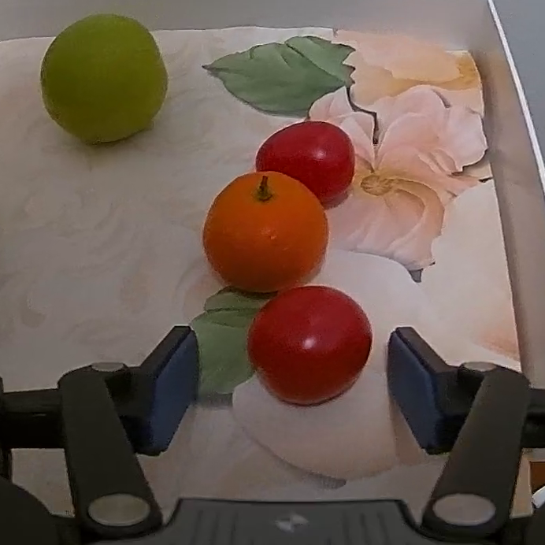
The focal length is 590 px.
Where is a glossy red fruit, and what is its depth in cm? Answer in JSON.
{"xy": [309, 340], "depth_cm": 14.5}
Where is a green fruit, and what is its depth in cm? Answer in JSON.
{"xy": [104, 77], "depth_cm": 21.5}
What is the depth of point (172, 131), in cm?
24.7
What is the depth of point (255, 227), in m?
0.172
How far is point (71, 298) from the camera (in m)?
0.184
